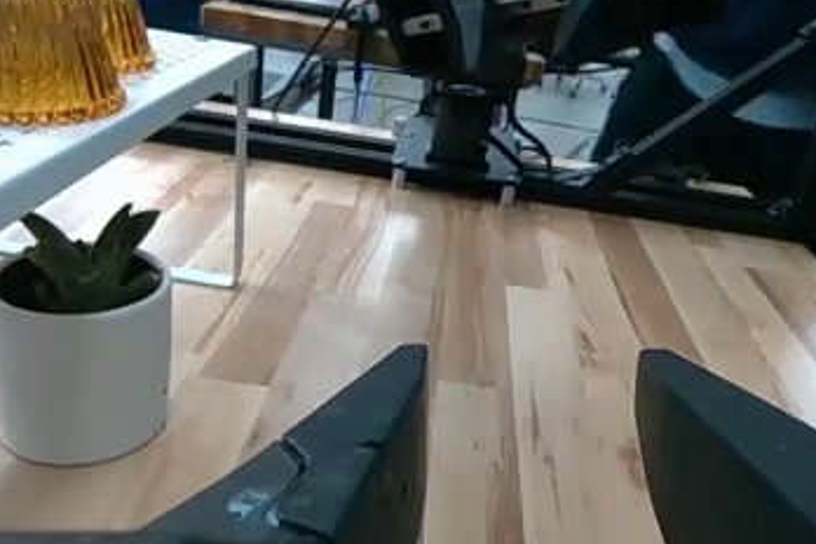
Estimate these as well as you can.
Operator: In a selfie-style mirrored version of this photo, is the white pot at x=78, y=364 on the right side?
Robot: yes
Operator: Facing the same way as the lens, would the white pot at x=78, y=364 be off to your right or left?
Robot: left
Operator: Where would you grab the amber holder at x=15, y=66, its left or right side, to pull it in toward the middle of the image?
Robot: right
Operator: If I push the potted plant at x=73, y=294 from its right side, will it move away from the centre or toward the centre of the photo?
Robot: away from the centre
